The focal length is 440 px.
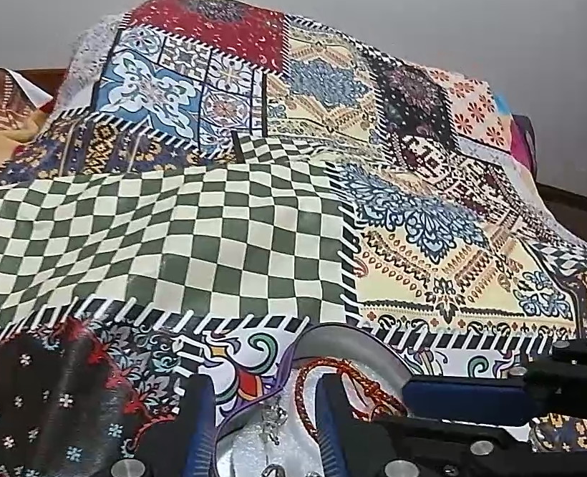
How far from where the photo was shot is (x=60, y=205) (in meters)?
0.263

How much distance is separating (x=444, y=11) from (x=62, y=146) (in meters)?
1.358

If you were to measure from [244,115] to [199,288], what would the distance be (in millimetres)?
365

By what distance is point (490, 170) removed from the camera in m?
0.638

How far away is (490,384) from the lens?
0.156 meters

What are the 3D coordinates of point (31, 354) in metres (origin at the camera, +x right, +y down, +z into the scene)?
(-0.125, 0.054, 0.178)

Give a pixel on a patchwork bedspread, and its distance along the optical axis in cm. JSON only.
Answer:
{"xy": [195, 239], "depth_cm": 22.3}

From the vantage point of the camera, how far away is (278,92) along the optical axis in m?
0.576

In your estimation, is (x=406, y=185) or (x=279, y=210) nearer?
(x=279, y=210)

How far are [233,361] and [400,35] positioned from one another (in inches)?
56.32

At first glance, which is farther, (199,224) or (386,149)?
(386,149)

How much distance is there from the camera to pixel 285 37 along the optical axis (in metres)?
0.656

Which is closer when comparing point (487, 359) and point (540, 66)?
point (487, 359)

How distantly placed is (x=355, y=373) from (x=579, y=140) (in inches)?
79.58

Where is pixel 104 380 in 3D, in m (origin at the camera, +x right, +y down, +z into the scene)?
(-0.084, 0.062, 0.174)

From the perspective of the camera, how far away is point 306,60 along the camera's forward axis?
0.647 metres

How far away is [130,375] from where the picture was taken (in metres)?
0.181

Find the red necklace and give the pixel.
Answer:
(341, 375)

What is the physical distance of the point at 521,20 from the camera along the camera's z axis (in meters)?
1.306
